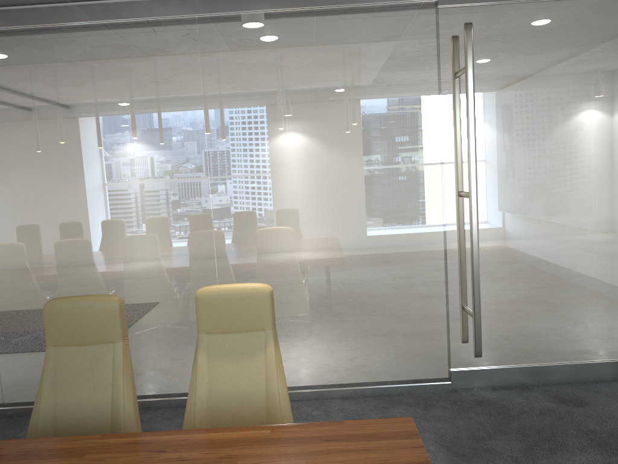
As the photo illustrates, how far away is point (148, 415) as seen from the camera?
463 centimetres

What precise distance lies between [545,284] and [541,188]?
2.76 ft

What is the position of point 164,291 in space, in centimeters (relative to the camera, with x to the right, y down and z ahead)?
(-126, 52, 467)

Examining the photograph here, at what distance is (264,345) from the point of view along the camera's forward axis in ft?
9.64

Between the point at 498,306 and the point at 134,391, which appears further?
the point at 498,306

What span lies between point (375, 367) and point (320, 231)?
1305mm

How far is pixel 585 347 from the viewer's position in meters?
4.74

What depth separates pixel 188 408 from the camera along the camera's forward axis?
288cm

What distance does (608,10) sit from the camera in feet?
14.6

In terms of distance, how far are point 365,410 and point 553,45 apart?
3429mm

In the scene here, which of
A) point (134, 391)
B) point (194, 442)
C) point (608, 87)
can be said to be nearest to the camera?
point (194, 442)

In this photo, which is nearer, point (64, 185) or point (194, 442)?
point (194, 442)

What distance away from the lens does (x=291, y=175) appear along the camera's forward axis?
456 cm

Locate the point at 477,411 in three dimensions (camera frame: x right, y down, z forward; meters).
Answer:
(1.36, 1.45, 4.33)

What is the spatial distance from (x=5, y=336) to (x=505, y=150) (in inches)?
183

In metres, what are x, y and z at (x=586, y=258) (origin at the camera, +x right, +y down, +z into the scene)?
(2.41, 0.23, 4.66)

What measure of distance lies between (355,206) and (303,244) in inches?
21.7

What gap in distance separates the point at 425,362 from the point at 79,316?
3.00 m

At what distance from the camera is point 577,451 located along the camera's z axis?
366 centimetres

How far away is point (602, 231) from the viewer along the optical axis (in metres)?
4.63

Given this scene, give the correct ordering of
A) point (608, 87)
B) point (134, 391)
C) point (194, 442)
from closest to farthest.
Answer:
point (194, 442) < point (134, 391) < point (608, 87)

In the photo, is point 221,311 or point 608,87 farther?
point 608,87

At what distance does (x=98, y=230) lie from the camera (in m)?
4.61
